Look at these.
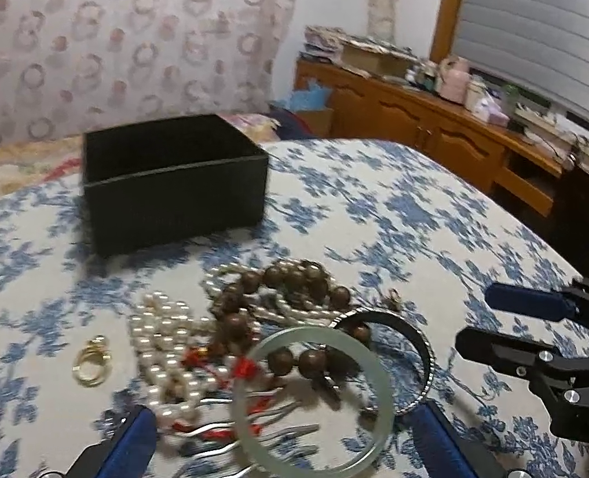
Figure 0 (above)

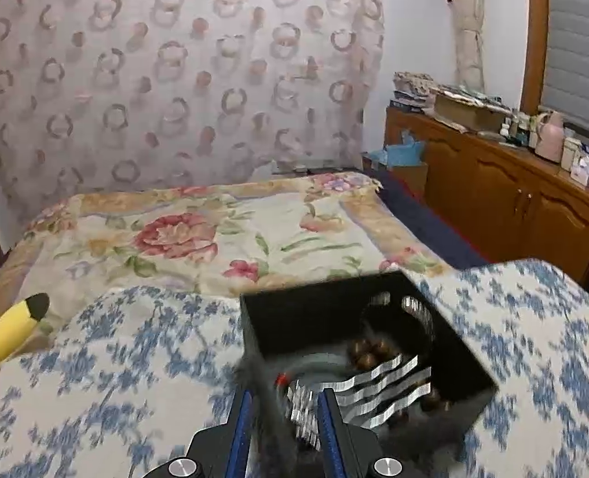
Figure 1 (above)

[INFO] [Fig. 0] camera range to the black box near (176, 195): 22.5 cm
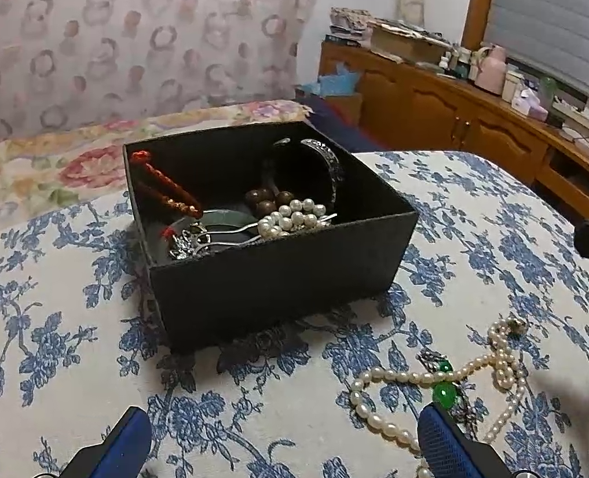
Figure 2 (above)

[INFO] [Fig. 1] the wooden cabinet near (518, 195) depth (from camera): 131.3 cm
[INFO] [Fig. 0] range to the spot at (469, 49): 162.1 cm
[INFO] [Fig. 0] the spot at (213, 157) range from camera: 33.0 cm
